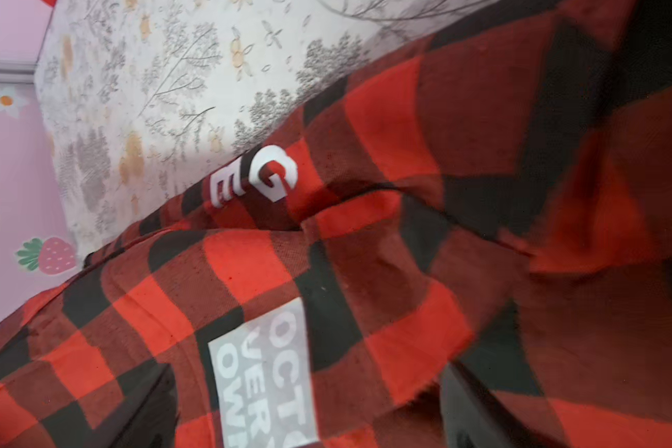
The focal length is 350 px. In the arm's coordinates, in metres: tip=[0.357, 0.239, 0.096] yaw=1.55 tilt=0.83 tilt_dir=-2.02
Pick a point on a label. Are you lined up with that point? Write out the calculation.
Label: pixel (261, 363)
Spot straight below the gripper: (405, 310)
Error right in the picture ≈ -0.063 m
Error up in the picture ≈ -0.039 m
Picture right, in the arm's axes = (cos(yaw), sin(yaw)) = (cos(1.55), sin(1.55)) = (0.021, 1.000)
Picture up, in the arm's axes = (-sin(yaw), cos(yaw)) = (-1.000, 0.021)
Move = error right · picture right + error up · picture up = -0.063 · (0.021, 1.000) + (-0.039) · (-1.000, 0.021) = (0.038, -0.064) m
Target = tip + move = (0.357, 0.239) + (0.038, -0.064) = (0.395, 0.175) m
Length of the move = √(0.038² + (-0.064)²) = 0.074 m
Lined up (within 0.02 m)? 0.074 ≥ 0.02, so no
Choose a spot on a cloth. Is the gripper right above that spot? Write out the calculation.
Cloth: pixel (609, 115)
Spot straight below the gripper: (405, 310)
Error right in the picture ≈ 0.052 m
Error up in the picture ≈ 0.067 m
Picture right, in the arm's axes = (cos(yaw), sin(yaw)) = (cos(1.55), sin(1.55)) = (0.021, 1.000)
Picture up, in the arm's axes = (-sin(yaw), cos(yaw)) = (-1.000, 0.021)
Move = error right · picture right + error up · picture up = 0.052 · (0.021, 1.000) + 0.067 · (-1.000, 0.021) = (-0.066, 0.053) m
Target = tip + move = (0.357, 0.239) + (-0.066, 0.053) = (0.291, 0.292) m
Length of the move = √((-0.066)² + 0.053²) = 0.085 m
Lined up (within 0.02 m)? 0.085 ≥ 0.02, so no
